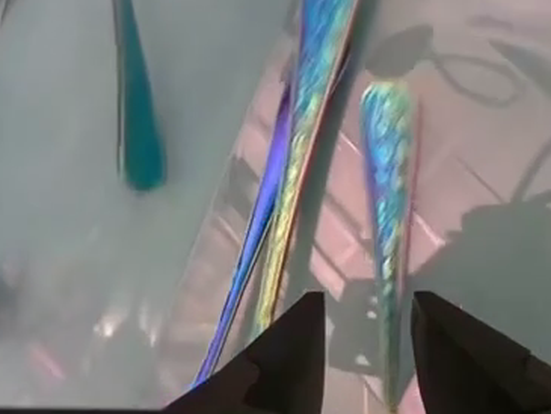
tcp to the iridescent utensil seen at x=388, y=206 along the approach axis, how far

That'd be 3.6 centimetres.

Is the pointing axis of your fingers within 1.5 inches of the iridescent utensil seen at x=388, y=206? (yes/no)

Yes

